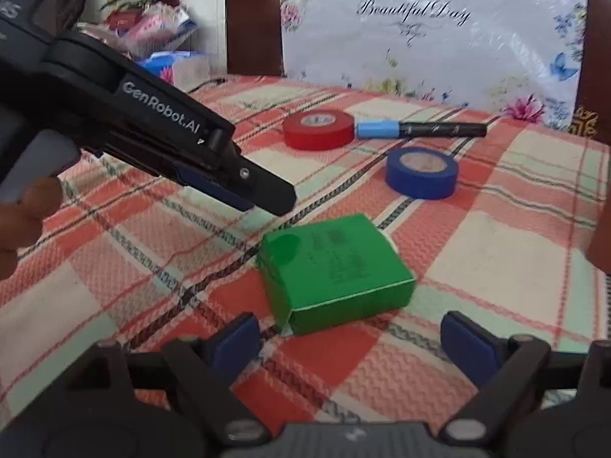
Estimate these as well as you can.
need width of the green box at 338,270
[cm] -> Approximately 6.4 centimeters
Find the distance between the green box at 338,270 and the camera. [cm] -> Approximately 16.6 centimeters
